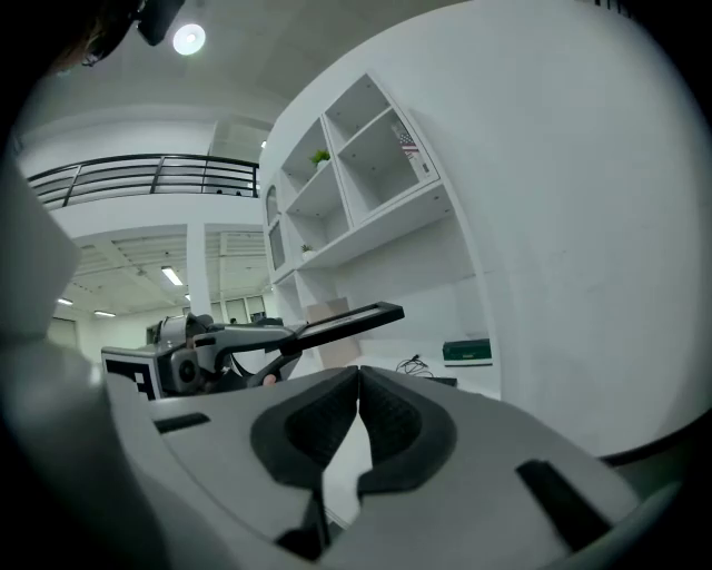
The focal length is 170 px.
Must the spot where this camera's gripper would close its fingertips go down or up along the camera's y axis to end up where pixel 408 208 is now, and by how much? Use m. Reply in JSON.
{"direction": "up", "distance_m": 0.263}

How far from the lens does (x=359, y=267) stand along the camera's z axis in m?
0.889

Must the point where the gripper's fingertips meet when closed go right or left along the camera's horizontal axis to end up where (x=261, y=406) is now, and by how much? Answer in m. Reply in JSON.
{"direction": "left", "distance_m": 0.033}

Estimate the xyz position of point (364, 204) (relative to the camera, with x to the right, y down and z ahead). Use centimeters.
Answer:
(1.5, -28.9, 57.3)

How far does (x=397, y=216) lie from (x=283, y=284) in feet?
2.575

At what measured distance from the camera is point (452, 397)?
6.3 cm

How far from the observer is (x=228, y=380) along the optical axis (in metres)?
0.140

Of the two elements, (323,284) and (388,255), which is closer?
(388,255)

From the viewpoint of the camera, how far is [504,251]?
17.33 inches

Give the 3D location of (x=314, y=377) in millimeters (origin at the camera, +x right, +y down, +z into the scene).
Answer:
(-27, 54, 89)

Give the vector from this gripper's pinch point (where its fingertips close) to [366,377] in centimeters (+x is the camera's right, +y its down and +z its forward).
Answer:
(1.1, 0.5, -1.1)

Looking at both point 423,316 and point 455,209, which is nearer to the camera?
point 455,209

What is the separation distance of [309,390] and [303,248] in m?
0.772

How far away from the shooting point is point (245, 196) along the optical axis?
2.042 metres

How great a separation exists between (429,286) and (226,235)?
3.050 metres

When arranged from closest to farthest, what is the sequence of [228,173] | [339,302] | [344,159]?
[344,159], [339,302], [228,173]

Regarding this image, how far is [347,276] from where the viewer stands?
959 mm

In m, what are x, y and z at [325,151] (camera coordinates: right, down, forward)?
(-0.146, -0.555, 0.591)

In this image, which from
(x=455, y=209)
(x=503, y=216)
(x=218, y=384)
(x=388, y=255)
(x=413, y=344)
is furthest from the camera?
(x=388, y=255)

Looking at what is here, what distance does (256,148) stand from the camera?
271.6cm

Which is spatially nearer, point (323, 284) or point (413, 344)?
point (413, 344)

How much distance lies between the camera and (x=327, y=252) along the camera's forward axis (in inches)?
25.91

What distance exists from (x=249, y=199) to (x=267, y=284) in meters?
2.316

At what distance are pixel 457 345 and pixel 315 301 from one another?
2.112 feet

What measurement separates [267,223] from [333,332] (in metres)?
1.067

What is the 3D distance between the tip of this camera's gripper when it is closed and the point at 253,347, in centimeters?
11.2

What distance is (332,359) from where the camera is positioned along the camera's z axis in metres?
0.732
